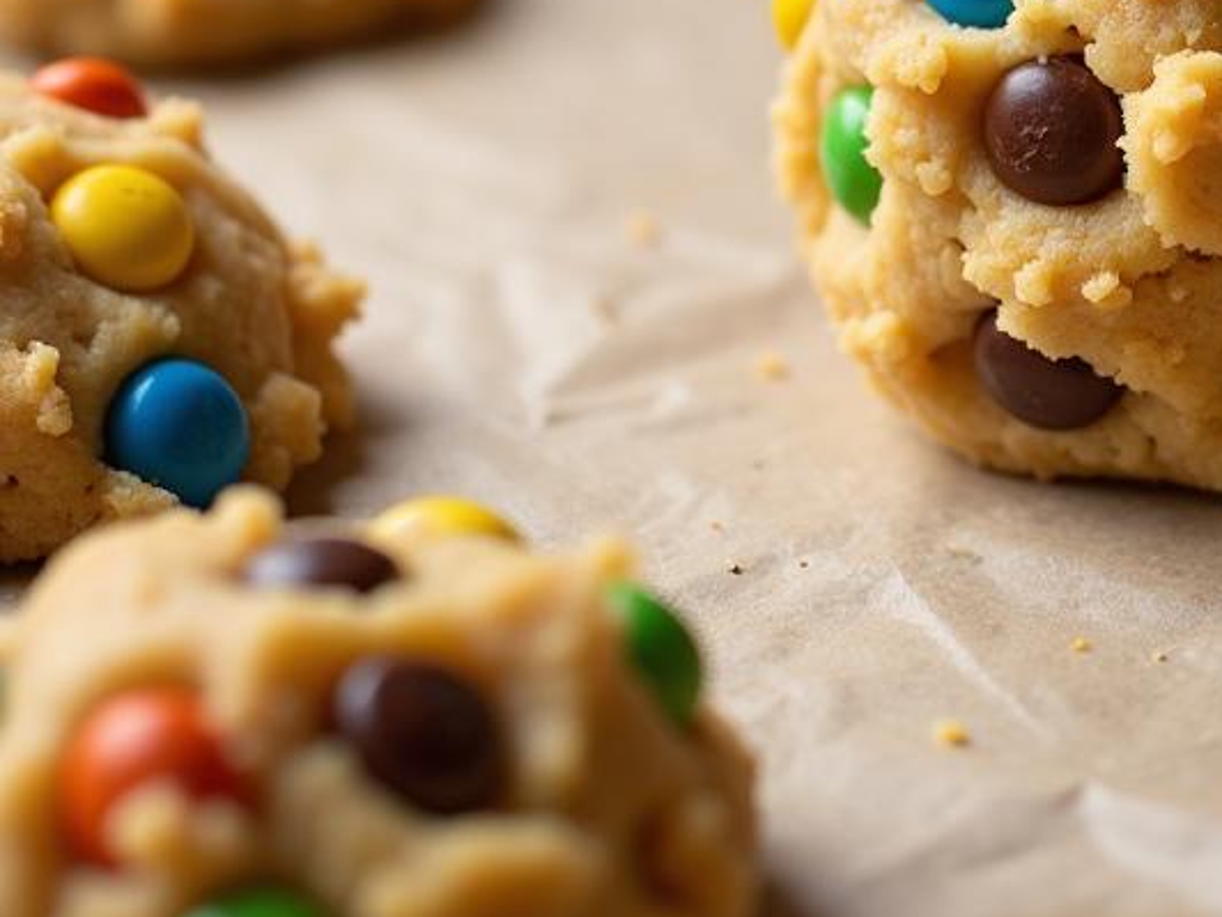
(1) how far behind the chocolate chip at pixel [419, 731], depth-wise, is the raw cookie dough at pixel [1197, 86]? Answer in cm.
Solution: 6.5
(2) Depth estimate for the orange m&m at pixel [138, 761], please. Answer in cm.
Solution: 30.4
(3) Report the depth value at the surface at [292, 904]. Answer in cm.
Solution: 30.3
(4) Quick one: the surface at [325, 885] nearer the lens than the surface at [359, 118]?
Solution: Yes
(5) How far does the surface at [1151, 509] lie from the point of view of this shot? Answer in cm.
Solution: 40.2
